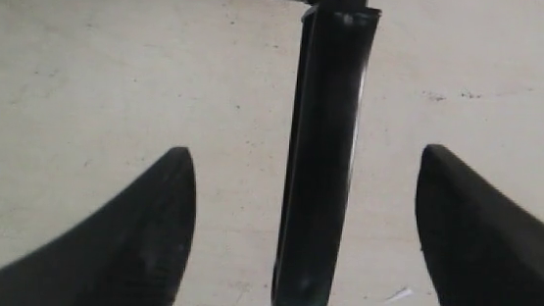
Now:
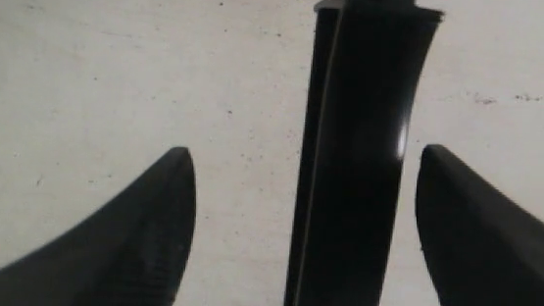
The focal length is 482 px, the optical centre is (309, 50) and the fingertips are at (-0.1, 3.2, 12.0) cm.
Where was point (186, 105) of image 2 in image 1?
[204, 101]
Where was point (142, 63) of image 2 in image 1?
[171, 68]
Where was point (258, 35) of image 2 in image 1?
[260, 47]
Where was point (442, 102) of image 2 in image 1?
[403, 99]
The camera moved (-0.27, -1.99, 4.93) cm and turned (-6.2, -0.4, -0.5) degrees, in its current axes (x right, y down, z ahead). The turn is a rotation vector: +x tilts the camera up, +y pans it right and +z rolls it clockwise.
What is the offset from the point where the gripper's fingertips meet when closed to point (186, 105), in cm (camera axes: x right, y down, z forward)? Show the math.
Same point in image 1: (204, 101)
Lens distortion: small
Without the rotation = (204, 101) rotated by (6.2, 0.4, 0.5) degrees = (208, 48)
Shift in y = 48 - 105 = -57 px
Pixels from centre = 48 - 50 = -2 px
Depth = (focal length * move down - pixels from centre * move ahead) / shift = (482 * (-1.99) - (-2) * 4.93) / (-57) = (-959.18 - (-9.86)) / (-57) = -949.32 / (-57) = 16.7 cm
Right of the camera = (x - centre x) * depth / focal length = (186 - 309) * 16.7 / 482 = -4.3 cm
Down from the camera = (y - centre y) * depth / focal length = (105 - 50) * 16.7 / 482 = 1.9 cm
From the fingertips = (right, down, depth) - fingertips = (-4.3, 1.9, 16.7) - (-0.1, 3.2, 12.0) = (-4.2, -1.3, 4.7) cm
Between the fingers? no
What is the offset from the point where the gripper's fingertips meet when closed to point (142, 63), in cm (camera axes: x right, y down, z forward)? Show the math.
Same point in image 1: (171, 68)
Lens distortion: small
Without the rotation = (171, 68) rotated by (6.2, 0.4, 0.5) degrees = (174, 15)
Shift in y = 15 - 63 = -48 px
Pixels from centre = 15 - 50 = -35 px
Depth = (focal length * move down - pixels from centre * move ahead) / shift = (482 * (-1.99) - (-35) * 4.93) / (-48) = (-959.18 - (-172.55)) / (-48) = -786.63 / (-48) = 16.4 cm
Right of the camera = (x - centre x) * depth / focal length = (142 - 309) * 16.4 / 482 = -5.7 cm
Down from the camera = (y - centre y) * depth / focal length = (63 - 50) * 16.4 / 482 = 0.4 cm
From the fingertips = (right, down, depth) - fingertips = (-5.7, 0.4, 16.4) - (-0.1, 3.2, 12.0) = (-5.6, -2.8, 4.4) cm
Between the fingers? no
